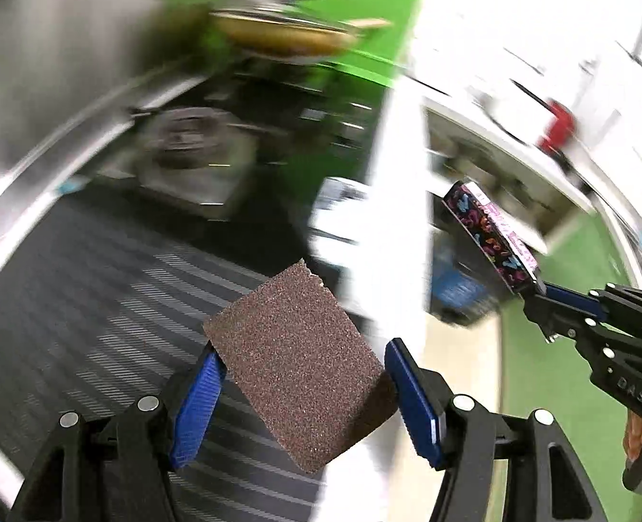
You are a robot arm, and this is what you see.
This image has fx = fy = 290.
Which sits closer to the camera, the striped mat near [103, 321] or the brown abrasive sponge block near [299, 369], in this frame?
the brown abrasive sponge block
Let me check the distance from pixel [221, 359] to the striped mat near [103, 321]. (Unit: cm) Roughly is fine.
20 centimeters
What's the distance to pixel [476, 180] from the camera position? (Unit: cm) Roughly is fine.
110 centimeters
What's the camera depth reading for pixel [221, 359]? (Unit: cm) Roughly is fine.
10 centimeters
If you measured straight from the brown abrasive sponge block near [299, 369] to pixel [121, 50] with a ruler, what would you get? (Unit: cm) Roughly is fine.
54 centimeters
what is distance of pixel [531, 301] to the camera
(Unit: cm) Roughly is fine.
15 centimeters
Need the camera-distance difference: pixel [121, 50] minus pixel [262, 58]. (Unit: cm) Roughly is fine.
-19 centimeters
